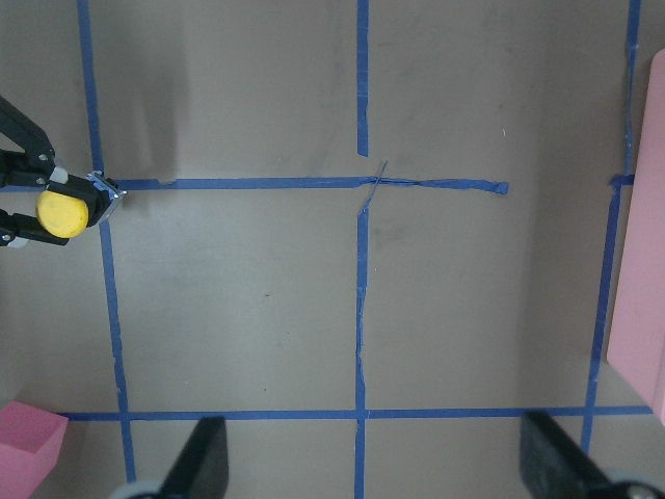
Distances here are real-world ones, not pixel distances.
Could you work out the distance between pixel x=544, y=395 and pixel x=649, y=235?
around 18.7 cm
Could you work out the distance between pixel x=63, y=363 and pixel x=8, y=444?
around 8.2 cm
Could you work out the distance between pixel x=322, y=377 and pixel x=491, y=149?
around 27.4 cm
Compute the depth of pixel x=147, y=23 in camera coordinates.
around 41.7 cm
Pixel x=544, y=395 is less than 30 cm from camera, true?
no
